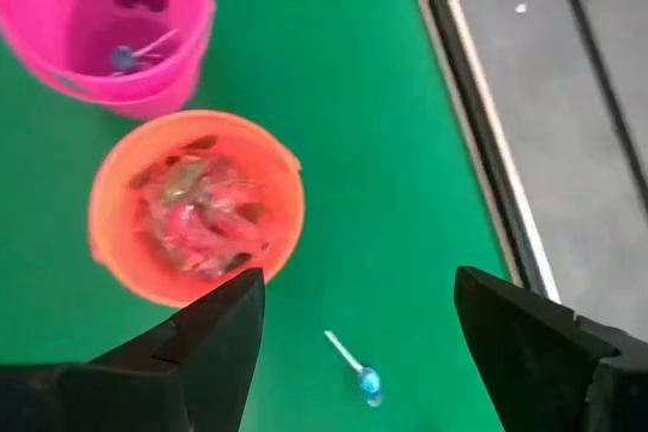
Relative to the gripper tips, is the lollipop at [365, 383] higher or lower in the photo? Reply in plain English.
In the photo, the lollipop at [365, 383] appears lower than the gripper tips.
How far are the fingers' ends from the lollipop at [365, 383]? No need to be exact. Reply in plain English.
Measured at the fingertips, my distance to the lollipop at [365, 383] is 13 inches.
